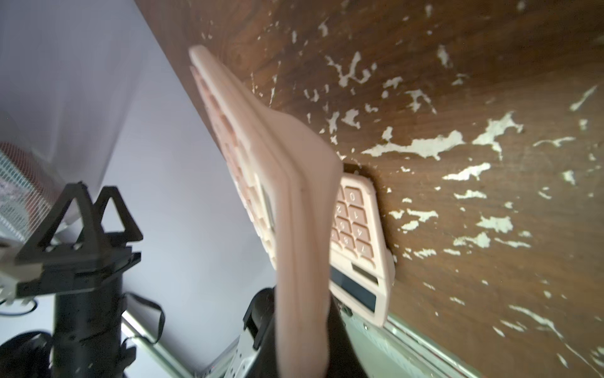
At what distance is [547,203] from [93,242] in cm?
34.7

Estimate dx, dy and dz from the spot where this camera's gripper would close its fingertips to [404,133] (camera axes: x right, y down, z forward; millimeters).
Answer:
(61, -80, 33)

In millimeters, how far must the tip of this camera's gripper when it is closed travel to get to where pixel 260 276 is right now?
709

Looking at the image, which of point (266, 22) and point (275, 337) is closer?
point (275, 337)

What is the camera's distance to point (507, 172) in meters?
0.10

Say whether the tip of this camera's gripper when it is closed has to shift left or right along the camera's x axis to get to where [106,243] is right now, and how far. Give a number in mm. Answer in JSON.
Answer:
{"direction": "left", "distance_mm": 215}

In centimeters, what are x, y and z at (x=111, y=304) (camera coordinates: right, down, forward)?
(-21.9, 12.8, 24.3)

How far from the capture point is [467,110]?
0.323 feet

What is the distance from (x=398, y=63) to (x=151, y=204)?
0.62 meters

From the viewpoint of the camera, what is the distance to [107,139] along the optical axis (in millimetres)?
480

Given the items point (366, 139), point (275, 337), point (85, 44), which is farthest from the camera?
point (85, 44)

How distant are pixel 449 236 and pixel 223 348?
80.4 centimetres

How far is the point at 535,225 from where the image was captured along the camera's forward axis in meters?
0.10

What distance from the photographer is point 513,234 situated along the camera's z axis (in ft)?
0.37

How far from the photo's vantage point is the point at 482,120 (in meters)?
0.10

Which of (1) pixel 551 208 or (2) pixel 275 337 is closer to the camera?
(2) pixel 275 337

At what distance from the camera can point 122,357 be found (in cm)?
26.0

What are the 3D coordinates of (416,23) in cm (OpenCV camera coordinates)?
(5.2, -6.8, 9.6)

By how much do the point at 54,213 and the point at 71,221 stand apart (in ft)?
0.07

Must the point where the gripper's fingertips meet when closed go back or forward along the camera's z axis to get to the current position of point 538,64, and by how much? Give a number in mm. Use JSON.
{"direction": "back", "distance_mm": 20}

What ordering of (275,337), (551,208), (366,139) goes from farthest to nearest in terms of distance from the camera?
(366,139) → (551,208) → (275,337)

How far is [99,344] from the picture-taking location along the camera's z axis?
0.769 ft

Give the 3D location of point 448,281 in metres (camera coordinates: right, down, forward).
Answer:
(0.114, 0.070, 0.165)

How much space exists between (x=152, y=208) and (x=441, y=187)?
0.63m

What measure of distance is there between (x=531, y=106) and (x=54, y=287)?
36.2 cm

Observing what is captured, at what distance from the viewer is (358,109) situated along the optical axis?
5.68 inches
